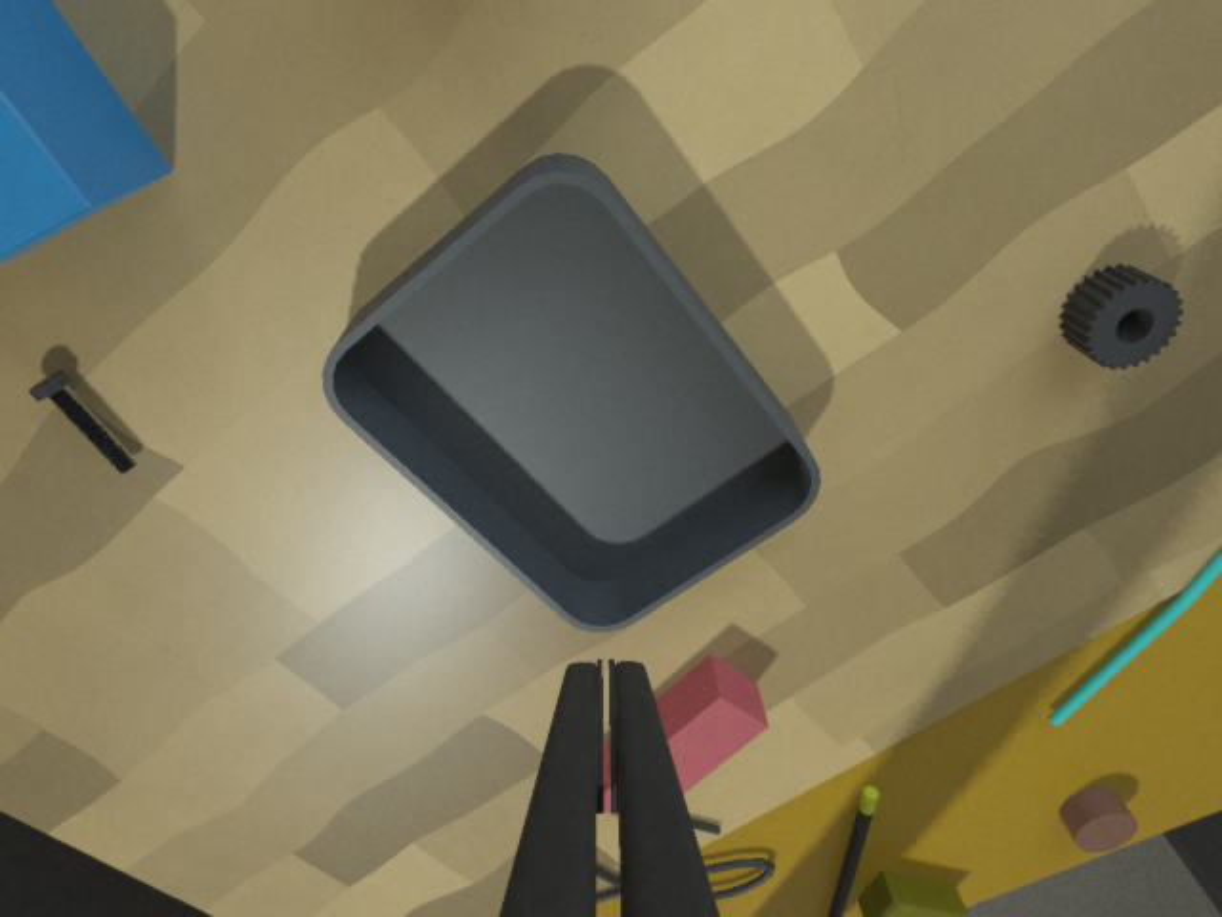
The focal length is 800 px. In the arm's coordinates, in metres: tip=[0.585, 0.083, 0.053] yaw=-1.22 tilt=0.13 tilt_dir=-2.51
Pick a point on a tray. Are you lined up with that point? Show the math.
Tray: pixel (571, 400)
Spot straight below the gripper: (585, 365)
Error right in the picture ≈ -0.004 m
Error up in the picture ≈ -0.012 m
Picture right, in the arm's axes = (cos(yaw), sin(yaw)) = (cos(-1.22), sin(-1.22)) = (0.344, -0.939)
Picture up, in the arm's axes = (-sin(yaw), cos(yaw)) = (0.939, 0.344)
Move = error right × picture right + error up × picture up = -0.004 × (0.344, -0.939) + (-0.012) × (0.939, 0.344) = (-0.013, 0.000) m
Target = tip + move = (0.585, 0.083) + (-0.013, 0.000) = (0.572, 0.083) m
Length of the move = √((-0.013)² + 0.000²) = 0.013 m
Lined up (within 0.02 m)? 0.013 < 0.02, so yes
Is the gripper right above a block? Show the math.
Block: pixel (703, 721)
Spot straight below the gripper: (585, 365)
Error right in the picture ≈ 0.041 m
Error up in the picture ≈ -0.141 m
Picture right, in the arm's axes = (cos(yaw), sin(yaw)) = (cos(-1.22), sin(-1.22)) = (0.344, -0.939)
Picture up, in the arm's axes = (-sin(yaw), cos(yaw)) = (0.939, 0.344)
Move = error right × picture right + error up × picture up = 0.041 × (0.344, -0.939) + (-0.141) × (0.939, 0.344) = (-0.118, -0.087) m
Target = tip + move = (0.585, 0.083) + (-0.118, -0.087) = (0.467, -0.004) m
Length of the move = √((-0.118)² + (-0.087)²) = 0.147 m
Lined up (within 0.02 m)? 0.147 ≥ 0.02, so no
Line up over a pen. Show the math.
Pen: pixel (854, 851)
Spot straight below the gripper: (585, 365)
Error right in the picture ≈ 0.124 m
Error up in the picture ≈ -0.256 m
Picture right, in the arm's axes = (cos(yaw), sin(yaw)) = (cos(-1.22), sin(-1.22)) = (0.344, -0.939)
Picture up, in the arm's axes = (-sin(yaw), cos(yaw)) = (0.939, 0.344)
Move = error right × picture right + error up × picture up = 0.124 × (0.344, -0.939) + (-0.256) × (0.939, 0.344) = (-0.198, -0.204) m
Target = tip + move = (0.585, 0.083) + (-0.198, -0.204) = (0.387, -0.121) m
Length of the move = √((-0.198)² + (-0.204)²) = 0.284 m
Lined up already (within 0.02 m)? 0.284 ≥ 0.02, so no
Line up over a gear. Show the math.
Gear: pixel (1106, 306)
Spot straight below the gripper: (585, 365)
Error right in the picture ≈ 0.155 m
Error up in the picture ≈ 0.020 m
Picture right, in the arm's axes = (cos(yaw), sin(yaw)) = (cos(-1.22), sin(-1.22)) = (0.344, -0.939)
Picture up, in the arm's axes = (-sin(yaw), cos(yaw)) = (0.939, 0.344)
Move = error right × picture right + error up × picture up = 0.155 × (0.344, -0.939) + 0.020 × (0.939, 0.344) = (0.072, -0.139) m
Target = tip + move = (0.585, 0.083) + (0.072, -0.139) = (0.657, -0.056) m
Length of the move = √(0.072² + (-0.139)²) = 0.157 m
Lined up already (within 0.02 m)? 0.157 ≥ 0.02, so no
